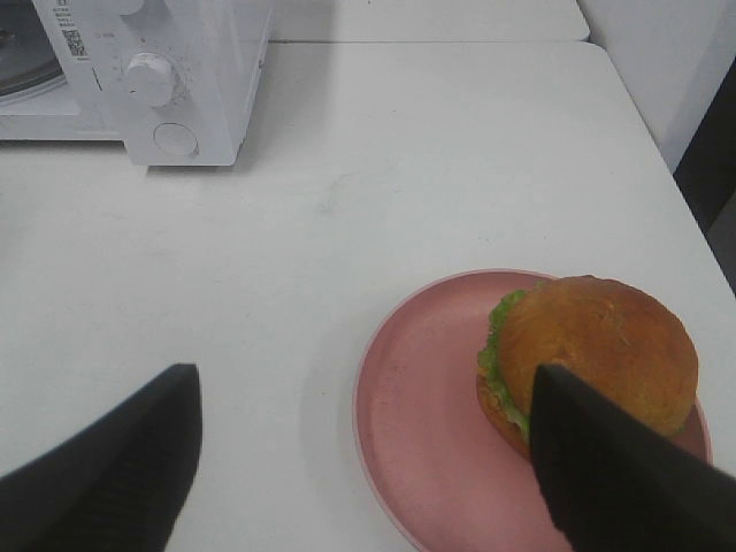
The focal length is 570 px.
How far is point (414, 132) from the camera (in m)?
0.575
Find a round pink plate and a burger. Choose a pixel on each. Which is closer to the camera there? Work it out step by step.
Round pink plate: at (420, 427), depth ~ 36.3 cm
Burger: at (592, 358), depth ~ 28.6 cm
Compare the depths: 28.6 < 36.3
Closer: burger
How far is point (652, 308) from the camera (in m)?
0.298
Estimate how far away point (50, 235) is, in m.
0.485
